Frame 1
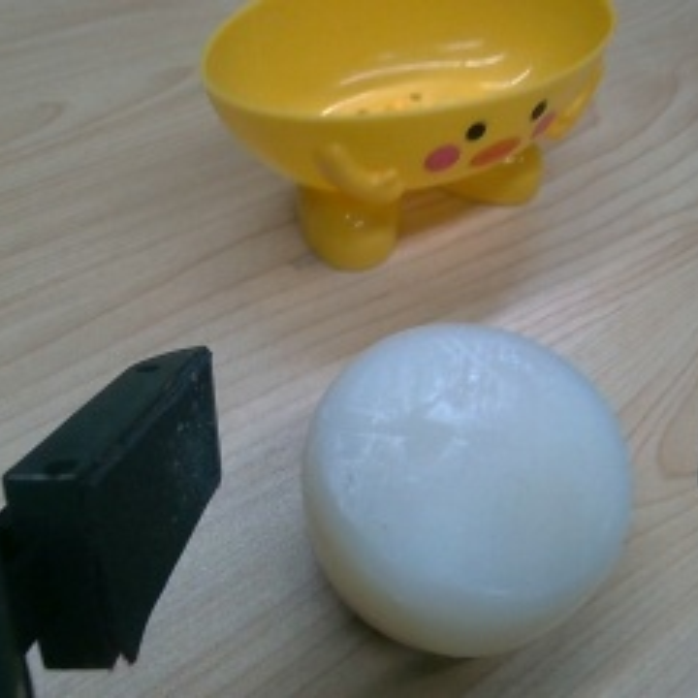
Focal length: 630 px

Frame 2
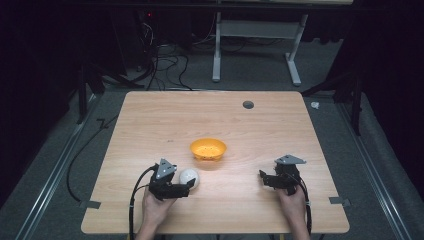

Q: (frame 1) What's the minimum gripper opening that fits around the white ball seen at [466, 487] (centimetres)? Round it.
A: 6
